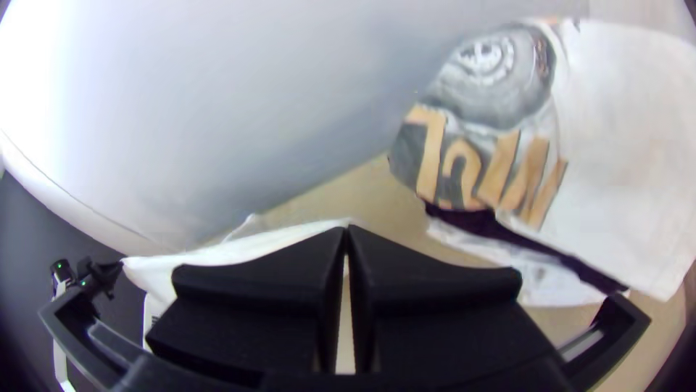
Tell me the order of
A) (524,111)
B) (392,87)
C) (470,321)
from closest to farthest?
(470,321), (524,111), (392,87)

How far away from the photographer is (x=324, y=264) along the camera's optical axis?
58 millimetres

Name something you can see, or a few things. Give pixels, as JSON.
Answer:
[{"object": "t-shirt", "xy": [240, 249]}]

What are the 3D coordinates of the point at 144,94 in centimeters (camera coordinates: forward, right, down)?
(38.4, -43.8, -15.5)

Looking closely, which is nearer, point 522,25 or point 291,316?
point 291,316

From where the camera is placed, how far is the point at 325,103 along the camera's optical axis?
493 mm

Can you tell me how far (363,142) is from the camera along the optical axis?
58.7cm

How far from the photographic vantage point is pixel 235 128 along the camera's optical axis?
1.648ft

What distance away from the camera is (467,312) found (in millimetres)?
38

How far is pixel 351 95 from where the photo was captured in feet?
1.596

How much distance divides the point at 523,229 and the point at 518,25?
19.3 centimetres

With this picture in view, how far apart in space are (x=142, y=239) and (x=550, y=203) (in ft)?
4.571

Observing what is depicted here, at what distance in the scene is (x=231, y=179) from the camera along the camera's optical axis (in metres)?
0.625

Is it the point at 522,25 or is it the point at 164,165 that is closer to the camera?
the point at 522,25

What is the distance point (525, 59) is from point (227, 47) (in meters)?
0.436

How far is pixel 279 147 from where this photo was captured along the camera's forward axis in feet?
1.851

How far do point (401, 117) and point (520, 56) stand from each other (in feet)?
1.263

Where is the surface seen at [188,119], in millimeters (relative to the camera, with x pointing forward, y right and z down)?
(461, -352, -103)
